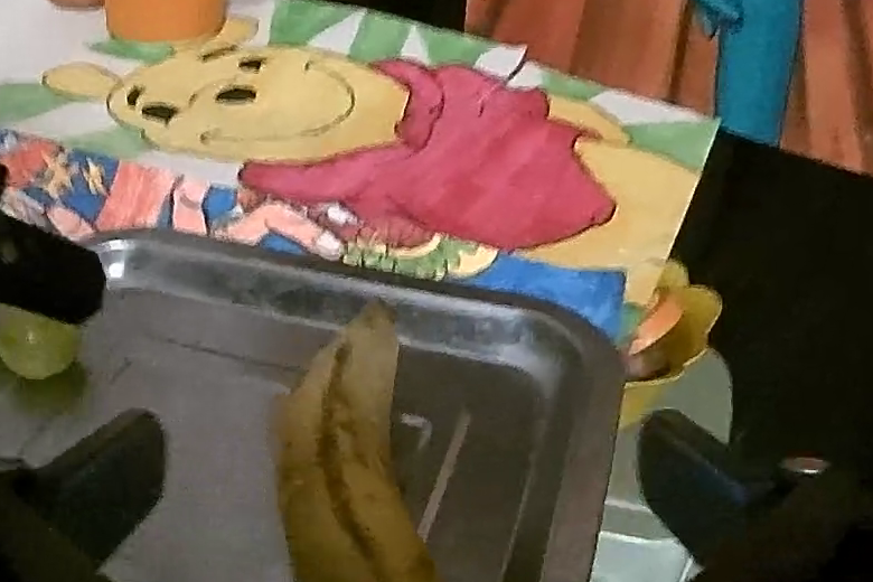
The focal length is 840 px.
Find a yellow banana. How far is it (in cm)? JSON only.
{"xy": [365, 572], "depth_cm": 16.7}
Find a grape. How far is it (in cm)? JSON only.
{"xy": [35, 349], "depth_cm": 24.6}
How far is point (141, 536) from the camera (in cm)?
20.7
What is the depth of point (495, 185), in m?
0.389
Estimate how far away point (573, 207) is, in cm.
38.4
